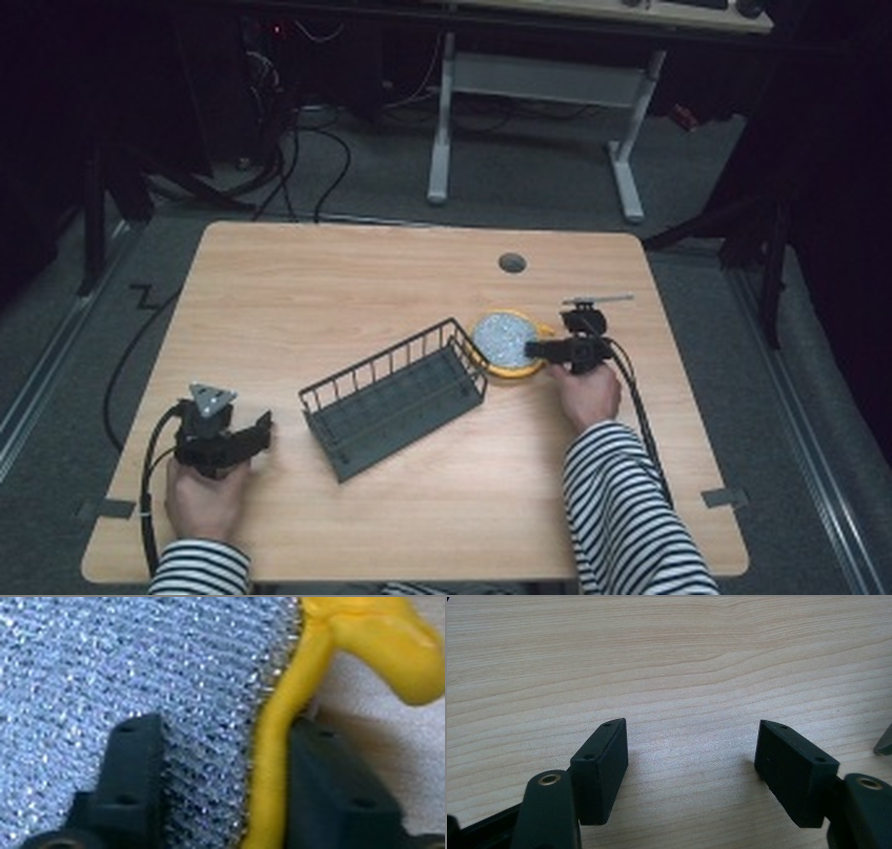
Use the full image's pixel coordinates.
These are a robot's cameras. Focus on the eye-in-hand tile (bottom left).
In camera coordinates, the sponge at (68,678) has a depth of nine centimetres.
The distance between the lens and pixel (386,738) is twelve centimetres.
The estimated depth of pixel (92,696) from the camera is nine centimetres.
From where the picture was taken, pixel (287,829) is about nine centimetres away.
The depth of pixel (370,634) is nine centimetres.
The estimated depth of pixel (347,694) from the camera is thirteen centimetres.
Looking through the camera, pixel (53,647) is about ten centimetres away.
